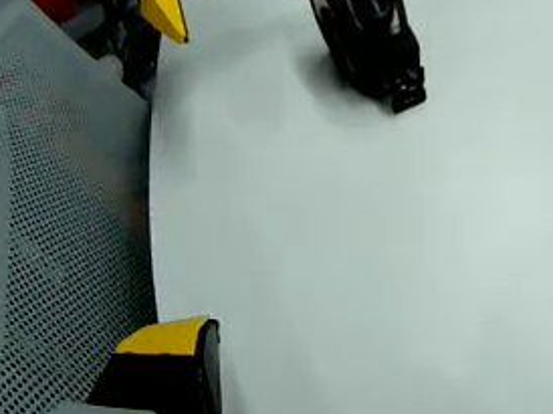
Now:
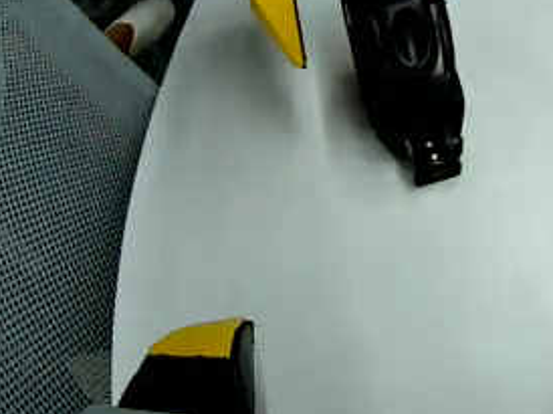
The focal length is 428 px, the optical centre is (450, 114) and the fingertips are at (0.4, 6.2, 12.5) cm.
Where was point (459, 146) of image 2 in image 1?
[421, 76]
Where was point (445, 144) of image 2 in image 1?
[410, 78]
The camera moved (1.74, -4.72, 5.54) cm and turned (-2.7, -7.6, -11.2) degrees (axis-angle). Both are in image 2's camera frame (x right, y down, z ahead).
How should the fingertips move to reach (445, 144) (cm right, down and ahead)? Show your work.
Same point in image 1: (410, 78)
Lens distortion: small
Corrected for the turn = (410, 78) rotated by (2.7, 7.6, 11.2) degrees = (476, 56)
Parallax in y = 56 - 144 = -88 px
Pixels from centre = 56 - 114 = -58 px
Depth = (focal length * move down - pixels from centre * move ahead) / parallax = (428 * (-4.72) - (-58) * 5.54) / (-88) = (-2020.16 - (-321.32)) / (-88) = -1698.84 / (-88) = 19.3 cm
Right of the camera = (x - centre x) * depth / focal length = (445 - 450) * 19.3 / 428 = -0.2 cm
Down from the camera = (y - centre y) * depth / focal length = (144 - 114) * 19.3 / 428 = 1.4 cm
Offset = (right, down, depth) - fingertips = (-0.2, 1.4, 19.3) - (0.4, 6.2, 12.5) = (-0.6, -4.8, 6.8) cm
Between the fingers? no
